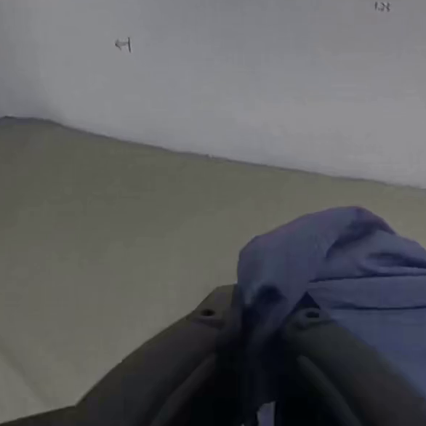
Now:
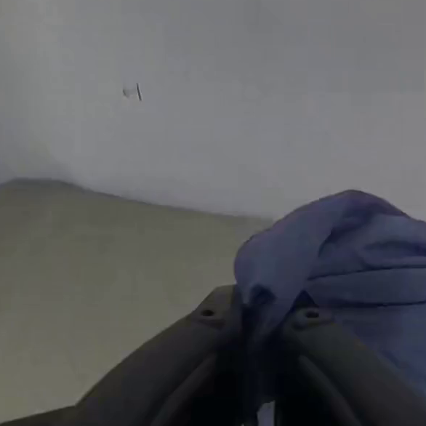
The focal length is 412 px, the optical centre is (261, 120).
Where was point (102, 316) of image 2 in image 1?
[98, 220]
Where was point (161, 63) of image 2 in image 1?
[152, 24]
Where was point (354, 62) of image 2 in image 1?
[304, 37]
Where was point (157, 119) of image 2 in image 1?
[141, 69]
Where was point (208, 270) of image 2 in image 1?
[179, 190]
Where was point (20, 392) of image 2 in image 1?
[34, 278]
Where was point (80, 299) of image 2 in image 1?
[77, 208]
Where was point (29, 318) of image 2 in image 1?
[35, 222]
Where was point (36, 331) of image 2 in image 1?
[43, 232]
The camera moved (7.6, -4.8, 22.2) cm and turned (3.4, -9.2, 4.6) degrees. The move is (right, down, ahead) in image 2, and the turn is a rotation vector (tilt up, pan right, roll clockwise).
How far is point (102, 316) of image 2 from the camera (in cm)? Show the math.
In image 1: (98, 220)
Lens distortion: too large to triangulate
Estimated depth ≈ 61.0 cm
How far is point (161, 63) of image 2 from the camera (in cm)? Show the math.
In image 1: (152, 24)
Lens distortion: too large to triangulate
Estimated depth ≈ 82.2 cm
